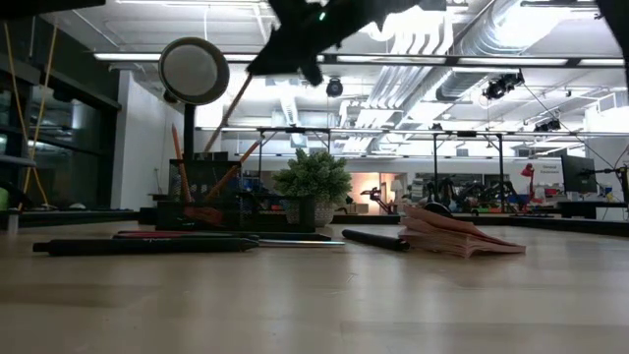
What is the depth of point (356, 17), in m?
0.462
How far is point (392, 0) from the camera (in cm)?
46.8
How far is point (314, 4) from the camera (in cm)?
47.0
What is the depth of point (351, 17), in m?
0.461
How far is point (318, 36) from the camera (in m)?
0.466
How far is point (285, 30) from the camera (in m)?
0.414
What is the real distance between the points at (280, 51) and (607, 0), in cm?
43.2
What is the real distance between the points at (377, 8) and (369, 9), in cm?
1.2
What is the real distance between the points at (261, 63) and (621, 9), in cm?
47.0
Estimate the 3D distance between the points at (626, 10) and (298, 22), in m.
0.403
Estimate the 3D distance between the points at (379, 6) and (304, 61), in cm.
14.4
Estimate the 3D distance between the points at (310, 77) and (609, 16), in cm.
41.2
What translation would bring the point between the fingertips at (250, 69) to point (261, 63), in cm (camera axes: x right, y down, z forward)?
2.1, -0.3, -1.6
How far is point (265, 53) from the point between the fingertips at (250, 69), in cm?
3.7
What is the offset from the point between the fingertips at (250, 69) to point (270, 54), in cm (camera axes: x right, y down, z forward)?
3.5, -1.5, -2.1
